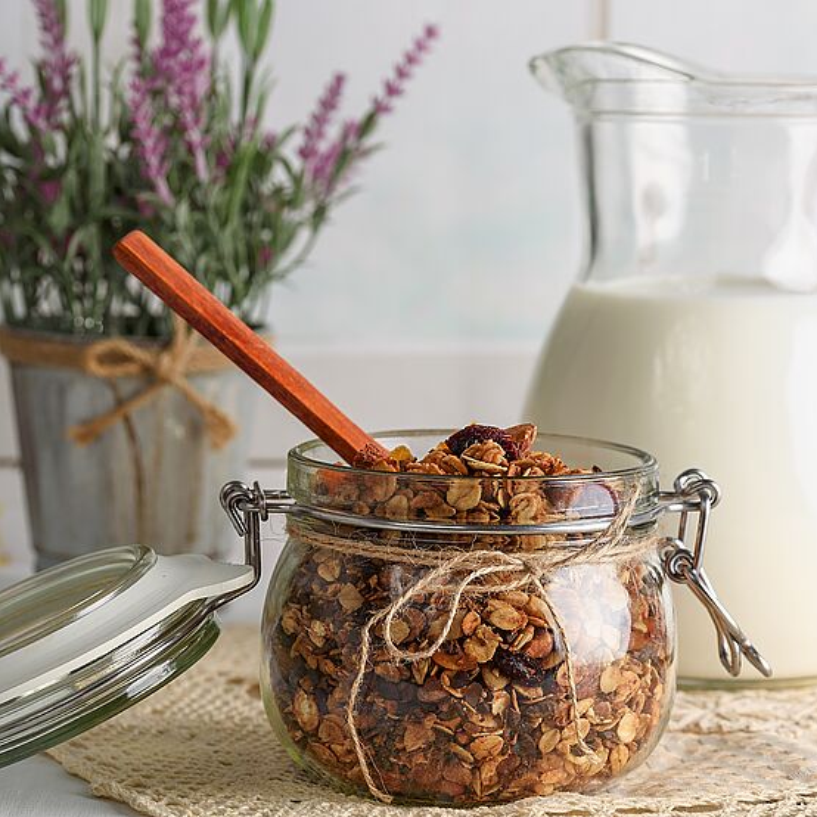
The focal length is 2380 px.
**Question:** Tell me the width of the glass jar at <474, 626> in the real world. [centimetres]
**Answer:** 10.0cm

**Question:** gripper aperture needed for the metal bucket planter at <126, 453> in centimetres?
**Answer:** 8.7cm

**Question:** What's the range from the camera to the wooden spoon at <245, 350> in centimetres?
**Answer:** 68.0cm

